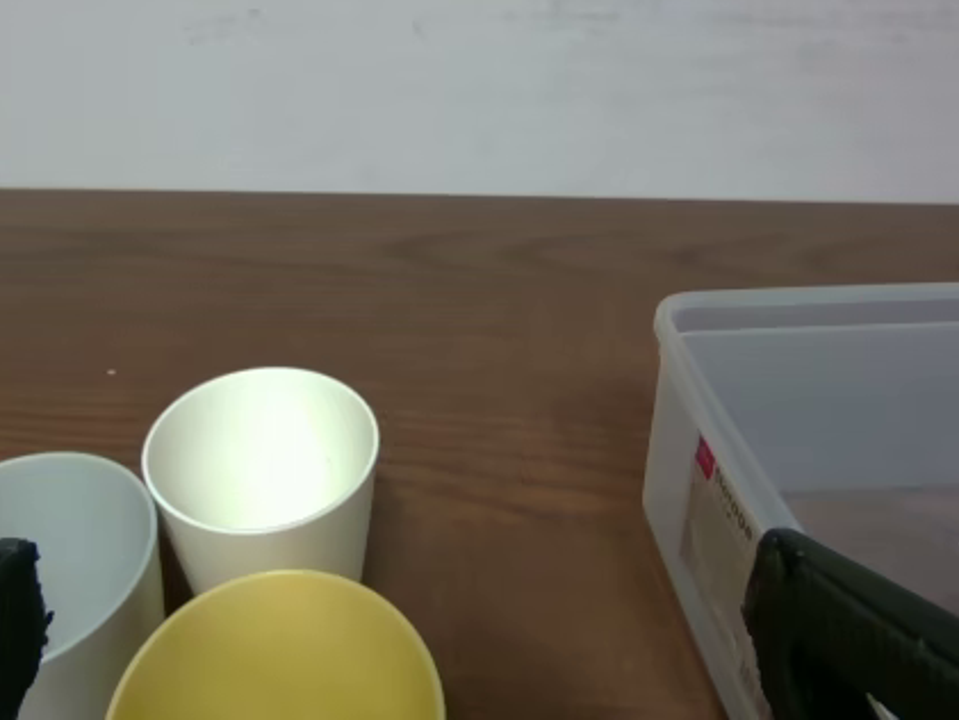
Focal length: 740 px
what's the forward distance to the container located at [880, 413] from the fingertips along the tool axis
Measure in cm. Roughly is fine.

19

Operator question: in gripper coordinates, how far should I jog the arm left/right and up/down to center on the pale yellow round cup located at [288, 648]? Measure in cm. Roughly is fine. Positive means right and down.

-3, 10

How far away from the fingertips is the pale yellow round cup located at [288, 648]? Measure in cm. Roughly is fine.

13

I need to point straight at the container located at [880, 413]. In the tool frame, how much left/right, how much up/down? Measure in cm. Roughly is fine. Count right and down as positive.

21, 10

